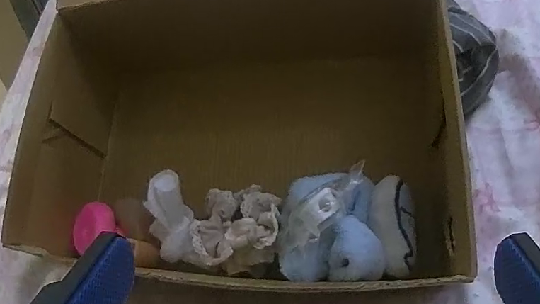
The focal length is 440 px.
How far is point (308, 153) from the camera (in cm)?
31.7
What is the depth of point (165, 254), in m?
0.282
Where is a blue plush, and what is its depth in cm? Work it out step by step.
Pixel: (346, 246)
Edge pixels: (330, 248), (383, 248)
Size in the image = 383 - 330 = 53 px
Real size ~ 3.0 cm
Distance from the camera = focal length * real size / size in the image = 440 * 3.0 / 53 = 24.9 cm
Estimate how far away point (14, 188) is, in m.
0.233
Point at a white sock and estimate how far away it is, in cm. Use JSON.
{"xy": [168, 200], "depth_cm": 27.0}
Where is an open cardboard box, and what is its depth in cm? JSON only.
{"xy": [250, 18], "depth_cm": 30.0}
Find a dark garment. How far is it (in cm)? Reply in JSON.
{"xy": [474, 54], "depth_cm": 34.4}
